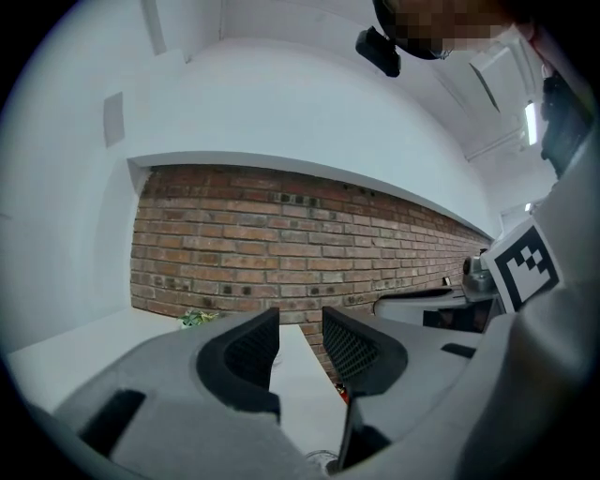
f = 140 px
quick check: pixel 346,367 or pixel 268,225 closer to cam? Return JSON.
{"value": "pixel 346,367"}
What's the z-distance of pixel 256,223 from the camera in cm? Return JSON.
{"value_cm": 58.1}
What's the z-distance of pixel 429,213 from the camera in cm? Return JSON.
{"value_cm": 91.3}
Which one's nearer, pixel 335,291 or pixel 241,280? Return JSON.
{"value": "pixel 241,280"}
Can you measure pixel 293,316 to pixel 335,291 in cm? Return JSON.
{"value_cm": 21.9}
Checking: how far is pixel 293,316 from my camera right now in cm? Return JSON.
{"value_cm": 56.1}
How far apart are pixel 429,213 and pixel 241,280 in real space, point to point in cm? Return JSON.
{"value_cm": 141.5}
